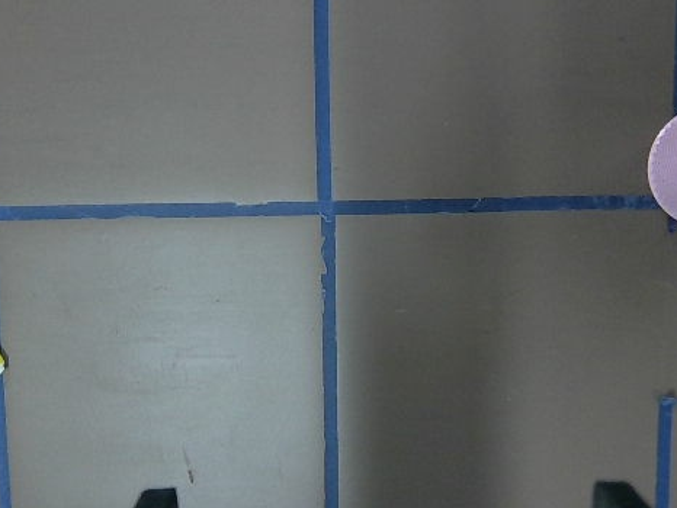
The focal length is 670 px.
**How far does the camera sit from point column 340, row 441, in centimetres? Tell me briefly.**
Seen from the camera, point column 340, row 441 lies at a depth of 48.8 cm.

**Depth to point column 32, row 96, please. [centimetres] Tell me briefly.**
The distance from the camera to point column 32, row 96 is 46.3 cm.

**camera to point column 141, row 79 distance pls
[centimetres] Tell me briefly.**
The camera sees point column 141, row 79 at a depth of 46.2 cm.

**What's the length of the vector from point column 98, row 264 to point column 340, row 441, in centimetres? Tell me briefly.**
Measured in 3D, the distance from point column 98, row 264 to point column 340, row 441 is 21.5 cm.

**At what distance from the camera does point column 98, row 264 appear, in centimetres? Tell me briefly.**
From where the picture was taken, point column 98, row 264 is about 47.5 cm away.

